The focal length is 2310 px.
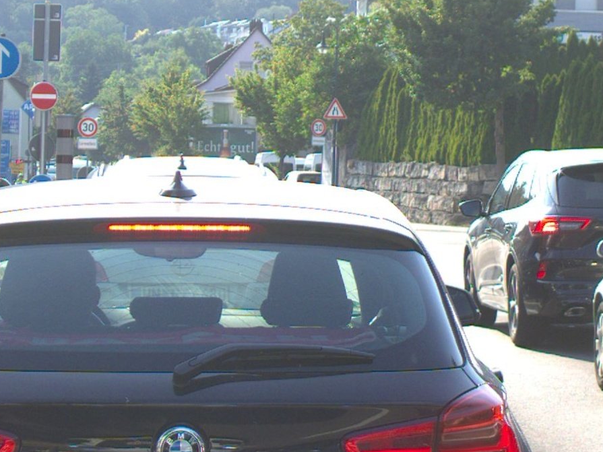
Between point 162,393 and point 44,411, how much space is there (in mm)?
294

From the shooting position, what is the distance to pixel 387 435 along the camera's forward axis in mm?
4913

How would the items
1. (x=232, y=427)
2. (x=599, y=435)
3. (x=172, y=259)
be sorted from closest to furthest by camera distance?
(x=232, y=427)
(x=172, y=259)
(x=599, y=435)

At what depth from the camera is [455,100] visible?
62.7 m

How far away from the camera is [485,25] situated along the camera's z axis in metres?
61.5

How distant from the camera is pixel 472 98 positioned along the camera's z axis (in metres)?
61.9

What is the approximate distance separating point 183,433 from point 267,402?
189 mm

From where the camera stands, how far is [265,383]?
4928mm

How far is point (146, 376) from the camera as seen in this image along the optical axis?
194 inches

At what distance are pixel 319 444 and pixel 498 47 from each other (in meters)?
57.2

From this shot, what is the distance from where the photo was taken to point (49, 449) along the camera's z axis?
494cm

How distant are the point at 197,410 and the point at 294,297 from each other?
1.20 m

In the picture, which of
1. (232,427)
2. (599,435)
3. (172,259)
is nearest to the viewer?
(232,427)

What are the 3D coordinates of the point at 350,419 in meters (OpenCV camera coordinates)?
(0.10, 0.41, 4.94)

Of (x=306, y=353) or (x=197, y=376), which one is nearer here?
(x=197, y=376)

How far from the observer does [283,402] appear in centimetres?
493

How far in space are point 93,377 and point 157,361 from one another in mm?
305

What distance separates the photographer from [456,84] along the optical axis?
62.1 metres

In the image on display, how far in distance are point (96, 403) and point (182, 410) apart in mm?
184

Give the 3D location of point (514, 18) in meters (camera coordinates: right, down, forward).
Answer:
(5.63, -5.46, 61.47)

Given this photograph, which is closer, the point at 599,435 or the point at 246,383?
the point at 246,383

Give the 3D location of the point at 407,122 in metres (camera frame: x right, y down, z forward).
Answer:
(3.62, -3.48, 78.84)
